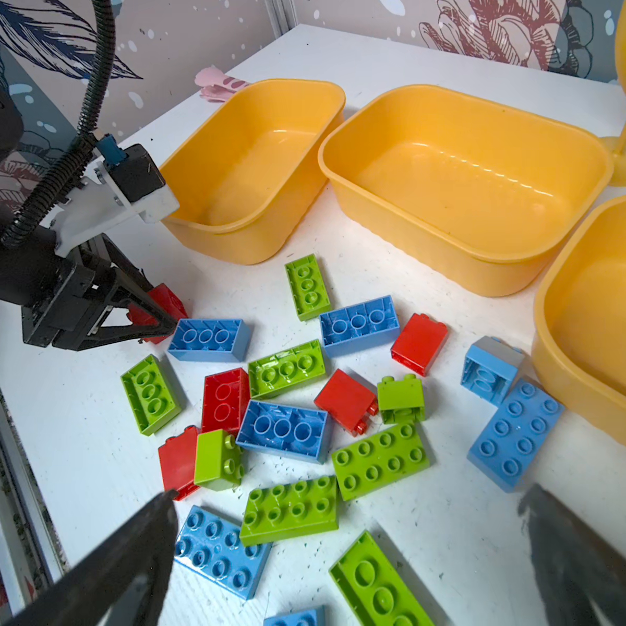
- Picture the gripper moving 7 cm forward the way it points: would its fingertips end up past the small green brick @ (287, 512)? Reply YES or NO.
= NO
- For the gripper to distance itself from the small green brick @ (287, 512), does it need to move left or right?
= right
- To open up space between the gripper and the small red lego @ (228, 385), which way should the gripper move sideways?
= right
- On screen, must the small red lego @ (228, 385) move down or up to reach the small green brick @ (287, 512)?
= down
